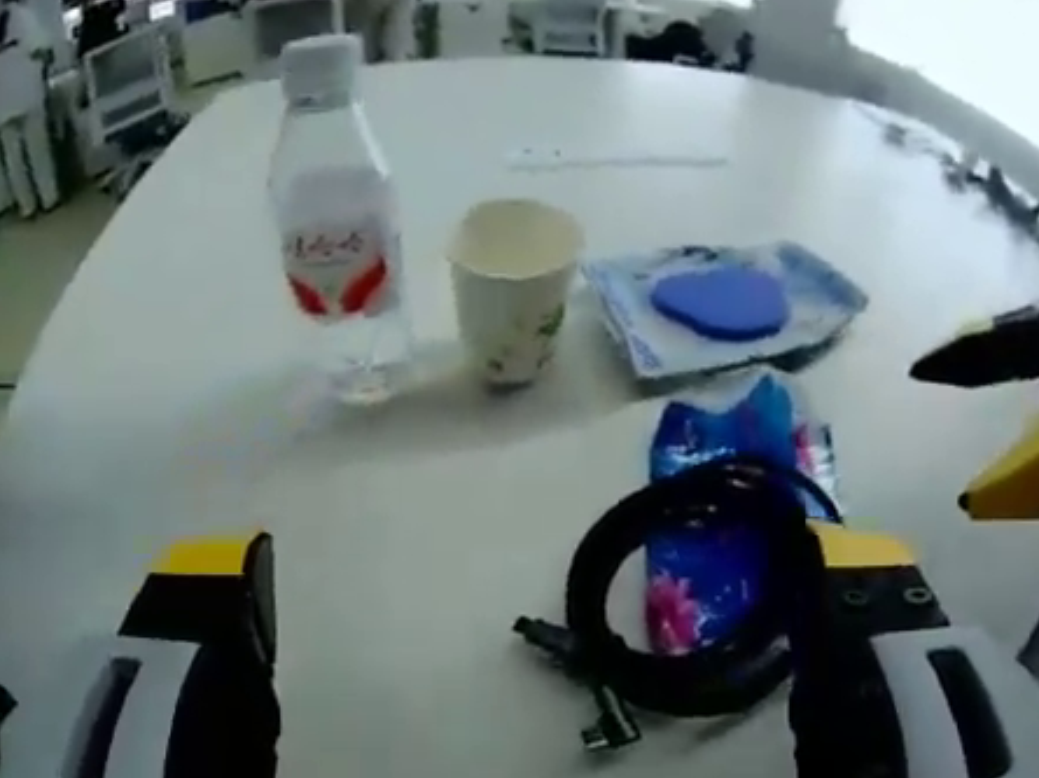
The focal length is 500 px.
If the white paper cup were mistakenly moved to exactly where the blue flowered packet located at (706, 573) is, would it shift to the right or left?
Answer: right
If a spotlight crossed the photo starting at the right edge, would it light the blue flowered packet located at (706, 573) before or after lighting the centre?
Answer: before
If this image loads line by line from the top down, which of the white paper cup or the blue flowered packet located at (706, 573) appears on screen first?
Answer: the white paper cup
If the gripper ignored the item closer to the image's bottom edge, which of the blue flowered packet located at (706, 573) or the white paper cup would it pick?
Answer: the white paper cup
